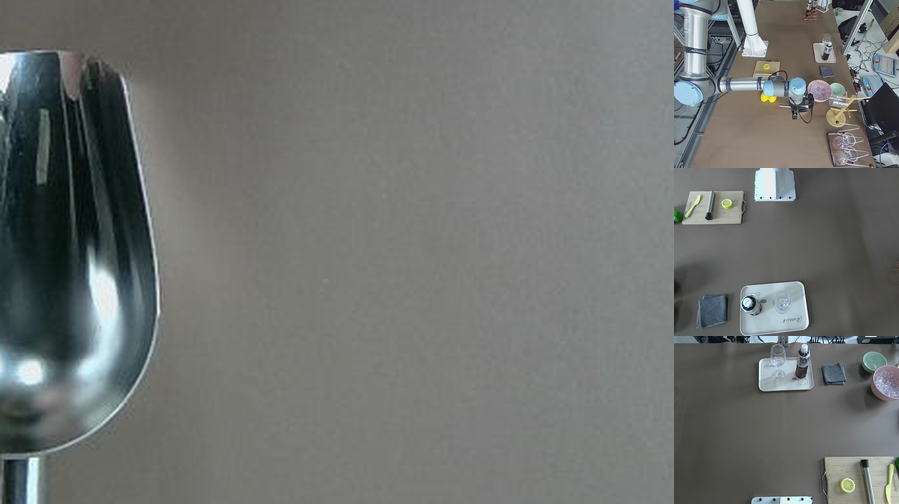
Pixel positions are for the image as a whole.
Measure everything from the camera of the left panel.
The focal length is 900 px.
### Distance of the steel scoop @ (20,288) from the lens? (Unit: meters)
Approximately 0.319 m.

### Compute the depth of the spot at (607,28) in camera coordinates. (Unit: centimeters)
About 34.7 cm from the camera.

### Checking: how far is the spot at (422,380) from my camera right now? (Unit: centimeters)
Roughly 35.7 cm from the viewpoint.

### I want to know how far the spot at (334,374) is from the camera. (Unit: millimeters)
About 355 mm from the camera.

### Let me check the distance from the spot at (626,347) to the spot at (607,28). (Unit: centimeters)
Around 12.3 cm, point to point.

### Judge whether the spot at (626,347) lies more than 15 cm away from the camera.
Yes

